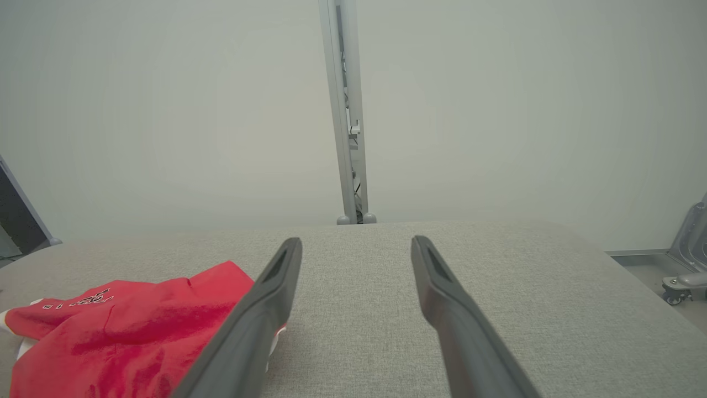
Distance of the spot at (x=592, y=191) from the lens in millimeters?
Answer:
711
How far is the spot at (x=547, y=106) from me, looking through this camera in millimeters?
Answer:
625
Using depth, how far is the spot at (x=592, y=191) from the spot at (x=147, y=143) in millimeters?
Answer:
1192
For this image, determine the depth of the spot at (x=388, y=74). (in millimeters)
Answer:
621
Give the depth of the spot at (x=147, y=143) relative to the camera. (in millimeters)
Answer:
703
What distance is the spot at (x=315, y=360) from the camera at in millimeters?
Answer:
243
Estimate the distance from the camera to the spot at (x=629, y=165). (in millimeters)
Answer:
672
